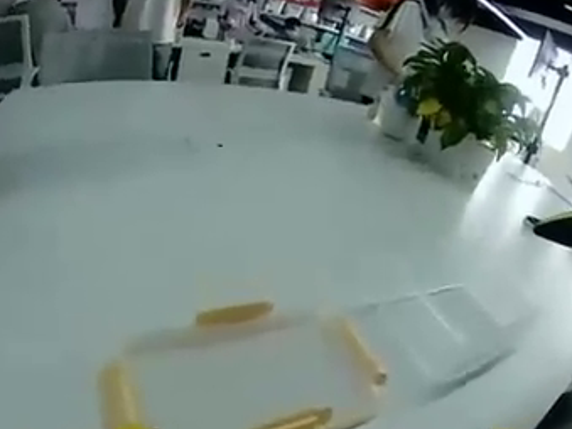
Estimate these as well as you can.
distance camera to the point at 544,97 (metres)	1.98
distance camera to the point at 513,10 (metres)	4.11
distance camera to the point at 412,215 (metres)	0.55
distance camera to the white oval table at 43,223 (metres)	0.33
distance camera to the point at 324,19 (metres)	4.42
